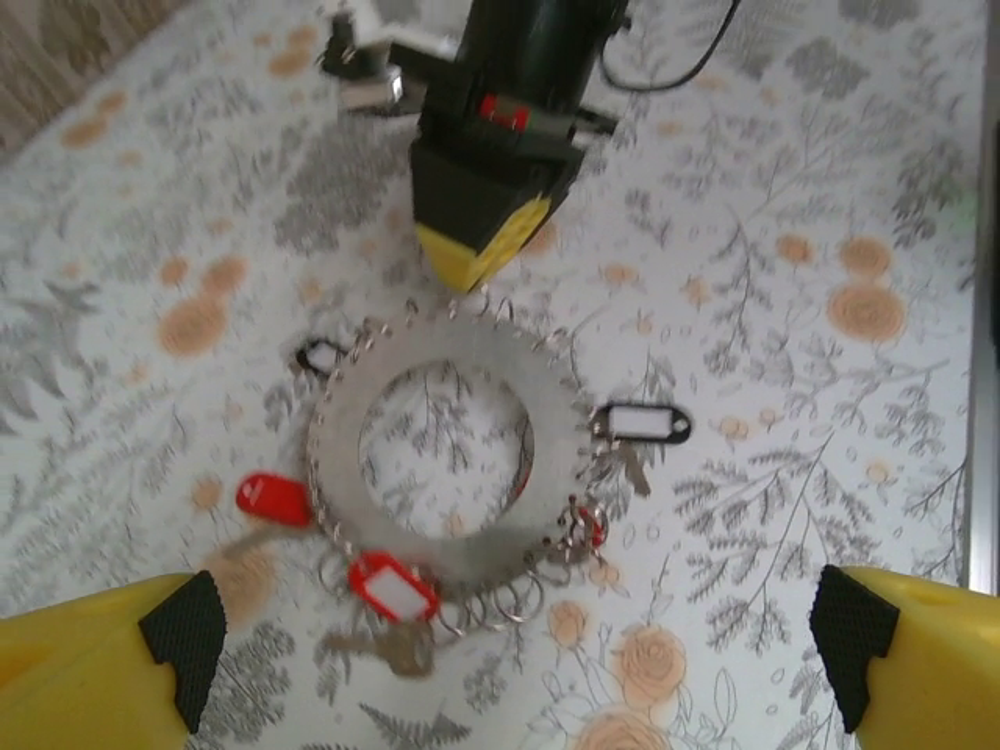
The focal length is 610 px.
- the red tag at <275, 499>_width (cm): 2.1
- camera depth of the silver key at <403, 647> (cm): 27.1
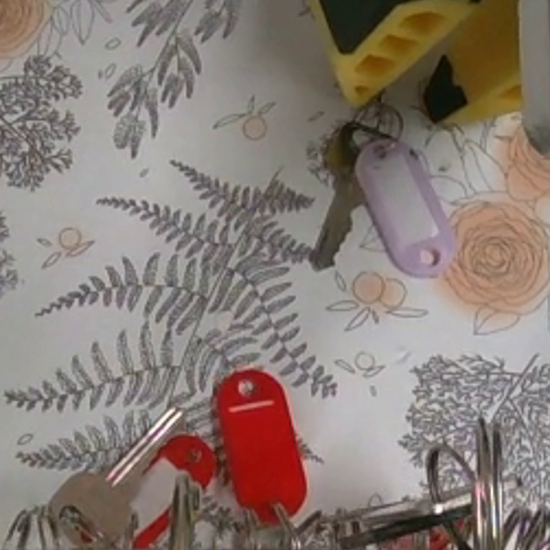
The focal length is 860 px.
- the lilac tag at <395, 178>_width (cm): 2.3
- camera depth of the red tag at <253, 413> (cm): 26.7
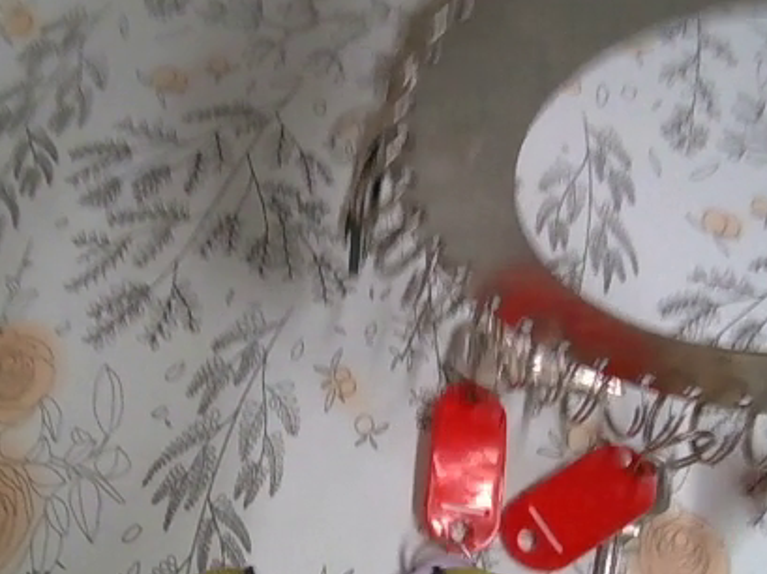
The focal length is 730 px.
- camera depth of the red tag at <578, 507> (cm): 20.5
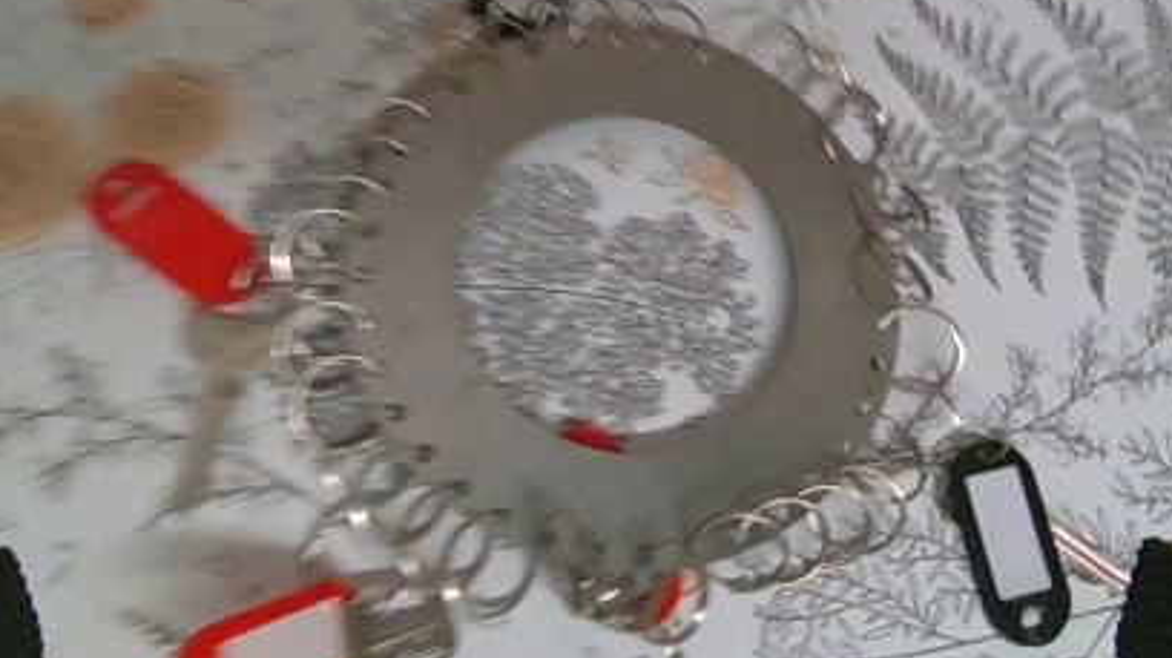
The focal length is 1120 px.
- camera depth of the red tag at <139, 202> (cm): 27.1
